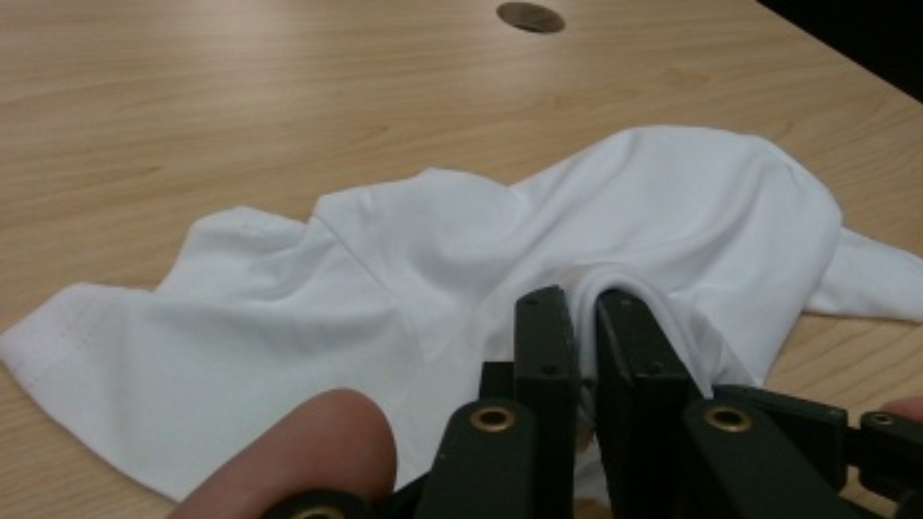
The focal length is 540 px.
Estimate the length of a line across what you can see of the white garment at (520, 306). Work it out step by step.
Real size ≈ 32.8 cm
Edges: (38, 403), (865, 237)
Apparent size = √((865 - 38)² + (403 - 237)²) = 843 px
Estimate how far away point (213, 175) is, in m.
0.221
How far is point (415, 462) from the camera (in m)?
0.145
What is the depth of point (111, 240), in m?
0.191
